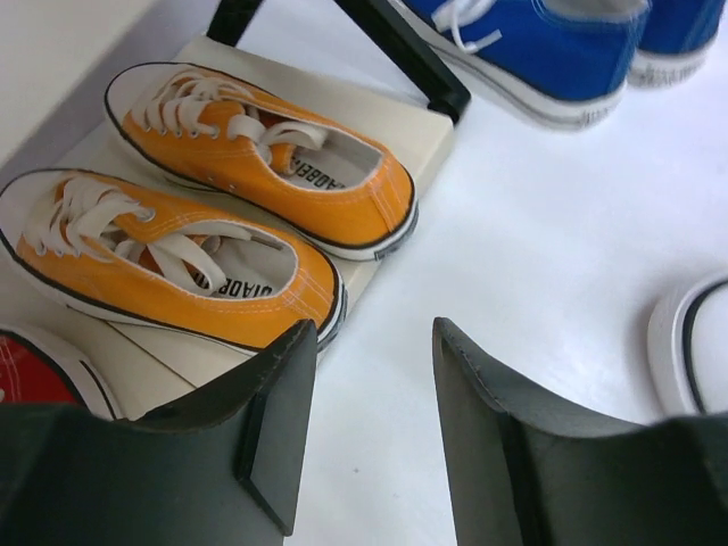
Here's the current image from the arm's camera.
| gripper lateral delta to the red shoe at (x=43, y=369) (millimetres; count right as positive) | -181 |
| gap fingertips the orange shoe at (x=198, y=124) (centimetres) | 17 |
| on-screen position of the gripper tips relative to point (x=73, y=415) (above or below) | above |
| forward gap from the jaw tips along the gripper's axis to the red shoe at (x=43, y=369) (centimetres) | 3 |
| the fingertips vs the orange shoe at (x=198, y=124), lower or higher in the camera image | lower |
